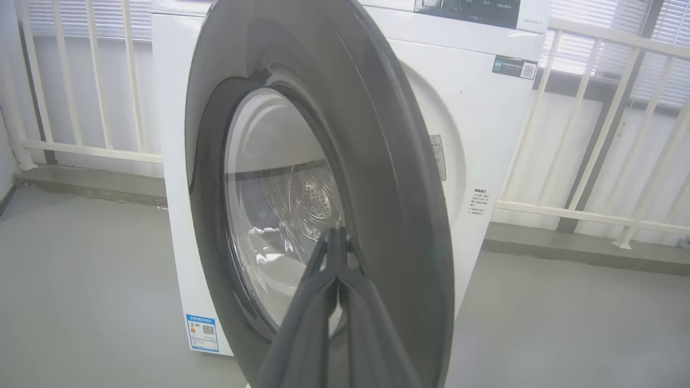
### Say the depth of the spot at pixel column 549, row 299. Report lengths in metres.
0.949 metres

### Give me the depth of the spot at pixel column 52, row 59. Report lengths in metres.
1.095 metres

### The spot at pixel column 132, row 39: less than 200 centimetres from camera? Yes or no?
Yes

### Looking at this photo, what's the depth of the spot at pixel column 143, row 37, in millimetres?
1029 millimetres

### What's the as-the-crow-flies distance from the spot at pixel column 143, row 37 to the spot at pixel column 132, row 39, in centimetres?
6.3 centimetres

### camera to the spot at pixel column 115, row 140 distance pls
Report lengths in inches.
48.7 inches

